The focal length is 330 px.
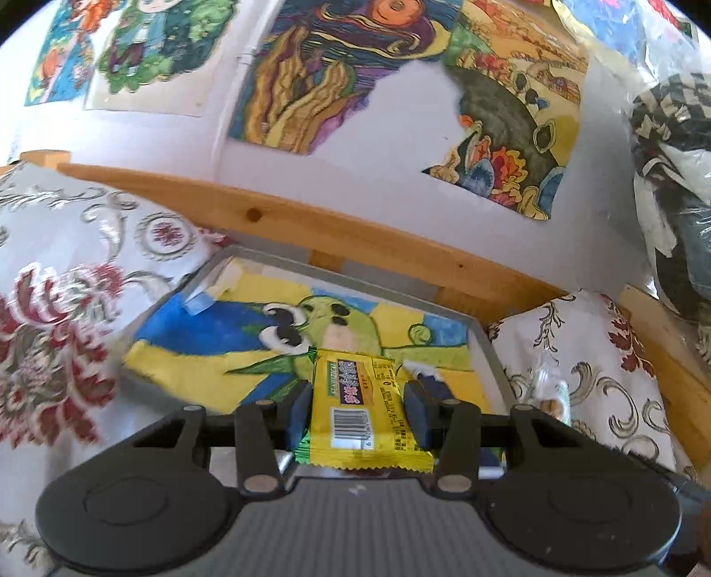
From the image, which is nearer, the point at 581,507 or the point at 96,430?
the point at 581,507

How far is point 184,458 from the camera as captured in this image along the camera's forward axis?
63mm

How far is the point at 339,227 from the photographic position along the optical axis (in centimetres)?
41.8

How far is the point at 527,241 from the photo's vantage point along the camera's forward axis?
507 mm

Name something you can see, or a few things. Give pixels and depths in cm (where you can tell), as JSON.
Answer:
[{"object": "wooden rail", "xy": [356, 235], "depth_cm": 42.3}, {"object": "yellow snack bar", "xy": [360, 409]}, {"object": "grey tray", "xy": [493, 355], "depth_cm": 38.4}, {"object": "floral cloth", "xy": [58, 320]}]

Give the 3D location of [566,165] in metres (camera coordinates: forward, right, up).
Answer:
(0.451, 0.362, 0.250)

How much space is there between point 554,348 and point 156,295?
453 millimetres

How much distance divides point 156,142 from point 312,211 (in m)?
0.30

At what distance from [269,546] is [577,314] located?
17.68 inches

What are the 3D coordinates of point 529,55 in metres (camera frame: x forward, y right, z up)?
(0.372, 0.286, 0.424)

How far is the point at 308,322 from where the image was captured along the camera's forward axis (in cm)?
38.4

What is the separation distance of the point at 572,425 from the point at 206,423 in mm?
357

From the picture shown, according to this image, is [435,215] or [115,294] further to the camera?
[435,215]

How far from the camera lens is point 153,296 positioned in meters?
0.27

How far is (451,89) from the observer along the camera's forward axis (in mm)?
403

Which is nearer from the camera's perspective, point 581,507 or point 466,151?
point 581,507

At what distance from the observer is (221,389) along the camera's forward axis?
10.31 inches

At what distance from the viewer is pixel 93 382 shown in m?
0.20
